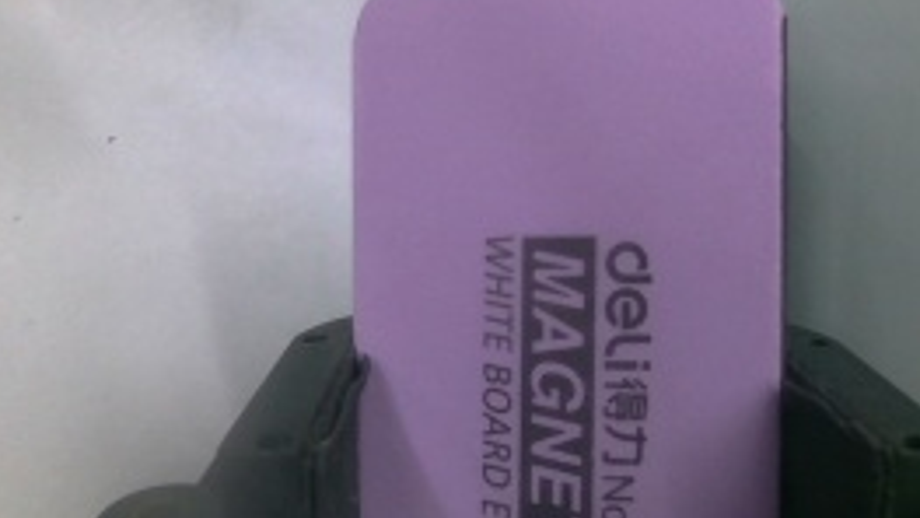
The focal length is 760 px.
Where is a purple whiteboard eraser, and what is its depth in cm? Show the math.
Position in the image: (568, 82)
Edge pixels: (363, 348), (780, 351)
Span in pixels = sqrt((780 - 363)**2 + (351 - 348)**2) = 417 px
True span ~ 4.5 cm
Depth = focal length * true span / span in pixels = 760 * 4.5 / 417 = 8.2 cm
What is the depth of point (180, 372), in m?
0.145
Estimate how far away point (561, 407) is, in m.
0.082
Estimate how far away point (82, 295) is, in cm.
14.8
